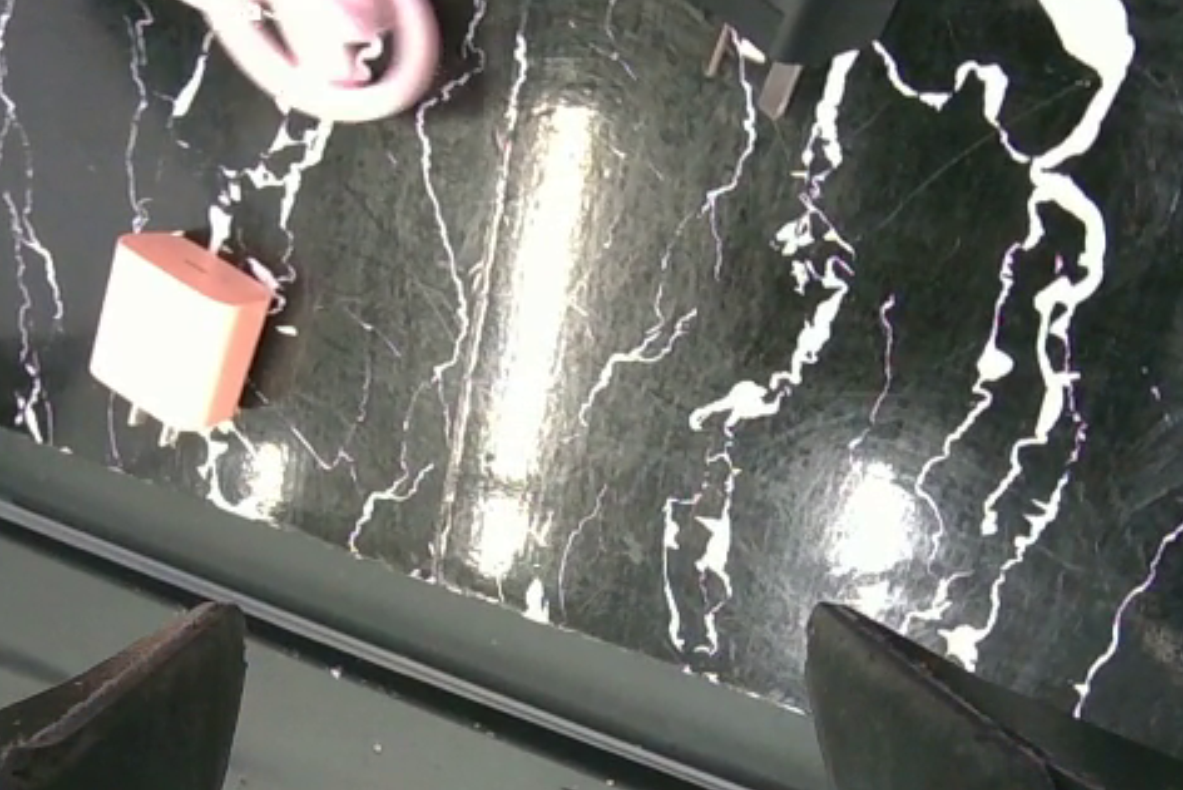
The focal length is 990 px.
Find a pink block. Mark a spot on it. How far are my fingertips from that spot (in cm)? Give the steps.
Where the fingertips would meet: pixel (522, 630), depth ≈ 14.9 cm
Pink block: pixel (181, 314), depth ≈ 26.9 cm
Forward = object depth - fingertip depth = 26.9 - 14.9 = 12.0 cm
Right of the fingertips ≈ -9.5 cm
Down from the fingertips ≈ -7.1 cm
Straight-line distance = √(forward² + right² + down²) = √(12.0² + (-9.5)² + (-7.1)²) = 16.9 cm
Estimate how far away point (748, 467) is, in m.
0.250
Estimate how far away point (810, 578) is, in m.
0.253
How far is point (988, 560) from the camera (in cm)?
23.5
